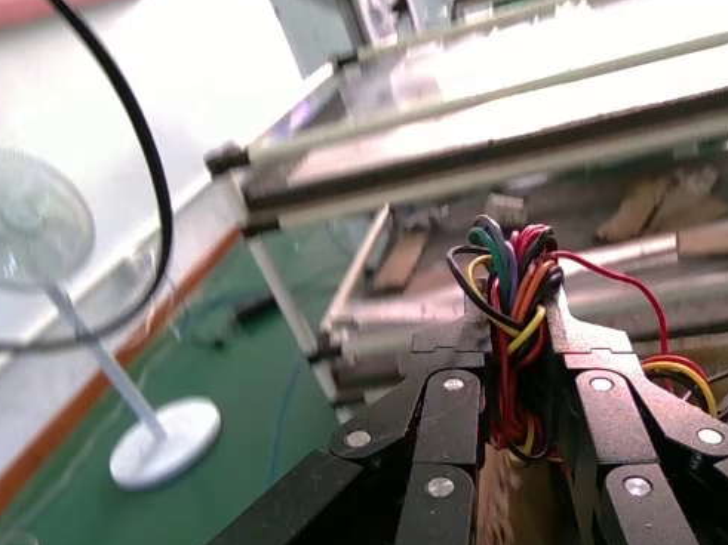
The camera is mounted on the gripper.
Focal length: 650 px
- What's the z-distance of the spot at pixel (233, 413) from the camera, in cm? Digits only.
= 219.9
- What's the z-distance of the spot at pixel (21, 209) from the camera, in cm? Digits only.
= 169.8
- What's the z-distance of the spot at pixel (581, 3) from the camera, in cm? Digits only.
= 141.2
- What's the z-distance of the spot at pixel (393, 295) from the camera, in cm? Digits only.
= 143.2
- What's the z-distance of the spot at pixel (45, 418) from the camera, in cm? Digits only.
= 233.8
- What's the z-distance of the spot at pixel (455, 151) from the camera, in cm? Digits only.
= 97.5
